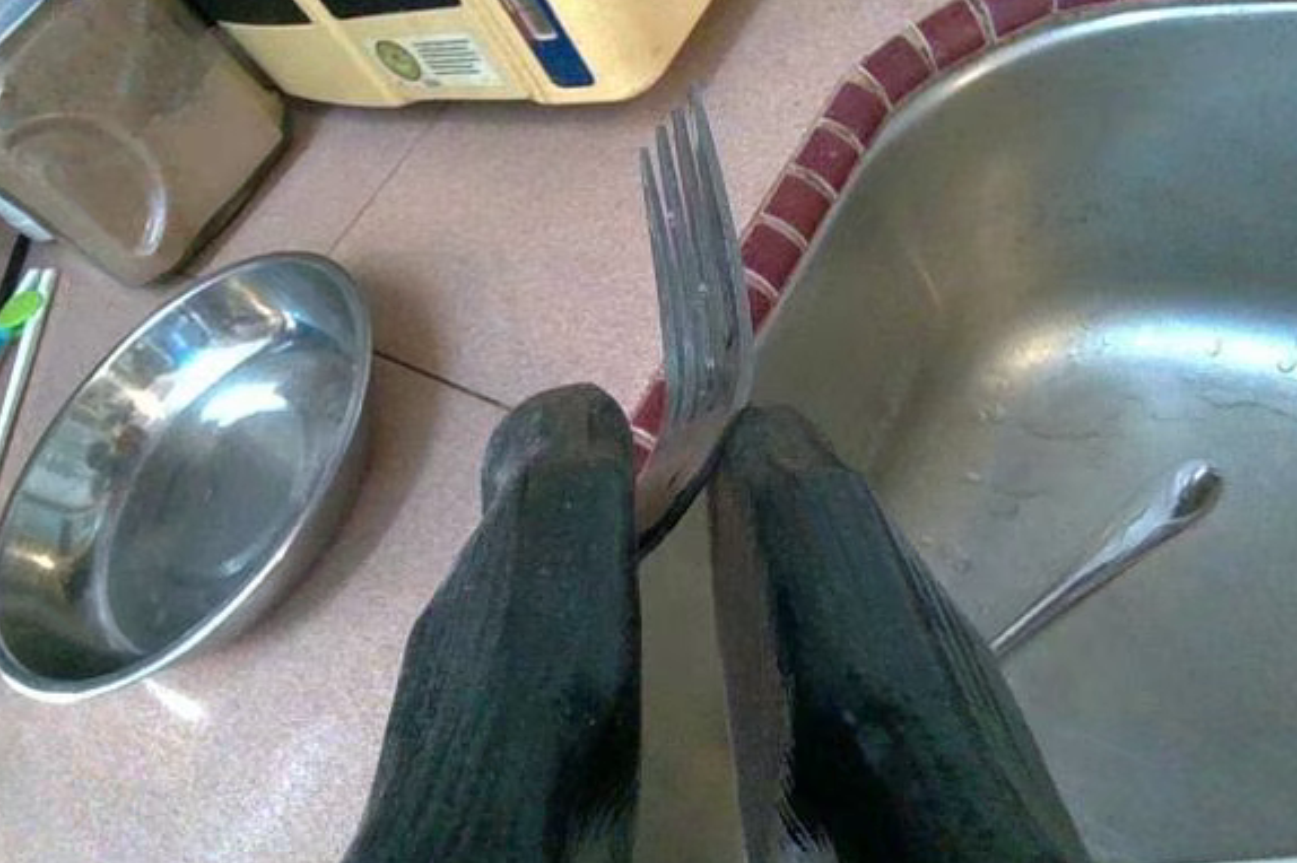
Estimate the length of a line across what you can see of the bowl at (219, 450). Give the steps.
Real size ≈ 15.9 cm
Edge pixels: (0, 670), (364, 306)
Apparent size = √((364 − 0)² + (670 − 306)²) = 515 px
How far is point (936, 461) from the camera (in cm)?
33.9
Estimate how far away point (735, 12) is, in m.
0.326
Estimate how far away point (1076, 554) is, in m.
0.321
